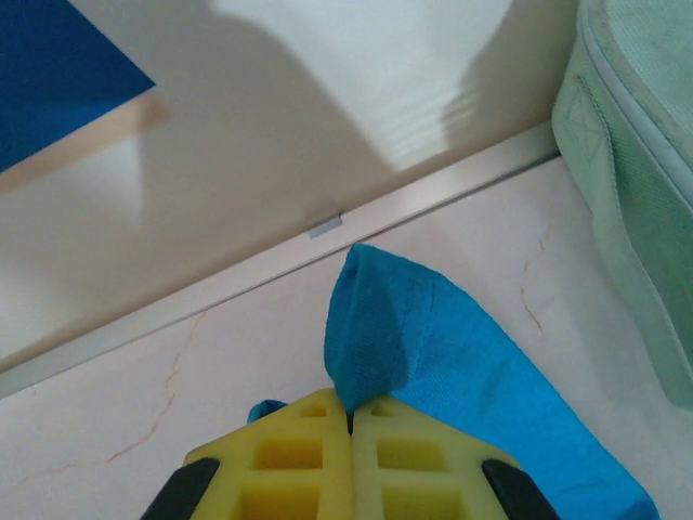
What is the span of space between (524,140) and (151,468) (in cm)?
29.7

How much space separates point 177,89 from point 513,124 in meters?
0.187

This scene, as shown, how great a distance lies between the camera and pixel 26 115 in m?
0.154

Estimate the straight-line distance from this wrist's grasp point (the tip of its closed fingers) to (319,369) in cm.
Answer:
15.0

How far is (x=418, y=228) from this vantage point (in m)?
0.248

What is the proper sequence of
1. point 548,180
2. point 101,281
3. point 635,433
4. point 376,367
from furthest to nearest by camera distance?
point 101,281, point 548,180, point 635,433, point 376,367

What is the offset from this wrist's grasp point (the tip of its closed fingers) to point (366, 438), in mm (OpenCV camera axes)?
(2, -4, -24)

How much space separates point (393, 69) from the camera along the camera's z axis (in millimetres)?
191

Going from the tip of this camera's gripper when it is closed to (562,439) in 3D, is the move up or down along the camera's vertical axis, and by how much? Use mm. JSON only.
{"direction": "down", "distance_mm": 35}

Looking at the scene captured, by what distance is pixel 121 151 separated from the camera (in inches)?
7.20

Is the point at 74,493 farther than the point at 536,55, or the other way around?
the point at 74,493

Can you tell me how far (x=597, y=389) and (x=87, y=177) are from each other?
255 millimetres

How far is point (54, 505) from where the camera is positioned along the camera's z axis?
26.5 cm

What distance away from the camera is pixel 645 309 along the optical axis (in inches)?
6.37

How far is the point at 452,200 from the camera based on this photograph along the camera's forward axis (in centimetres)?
25.0

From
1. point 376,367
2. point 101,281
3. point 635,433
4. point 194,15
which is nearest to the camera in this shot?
point 376,367

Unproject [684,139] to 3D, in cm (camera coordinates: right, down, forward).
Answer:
(11.0, -3.9, 13.7)

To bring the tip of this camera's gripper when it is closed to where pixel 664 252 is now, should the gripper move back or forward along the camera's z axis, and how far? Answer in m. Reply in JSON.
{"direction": "forward", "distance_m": 0.061}

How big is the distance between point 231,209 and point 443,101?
131 mm

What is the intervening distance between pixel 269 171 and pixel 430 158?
0.101 m

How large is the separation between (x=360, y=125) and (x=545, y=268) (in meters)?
0.121

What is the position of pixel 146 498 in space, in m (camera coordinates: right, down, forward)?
(-0.117, 0.141, 0.249)

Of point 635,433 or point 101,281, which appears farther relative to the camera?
point 101,281

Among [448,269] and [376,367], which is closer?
[376,367]

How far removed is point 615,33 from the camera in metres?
0.153

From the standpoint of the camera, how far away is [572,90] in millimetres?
191

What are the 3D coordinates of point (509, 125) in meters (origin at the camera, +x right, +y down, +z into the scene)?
(0.098, -0.080, 0.251)
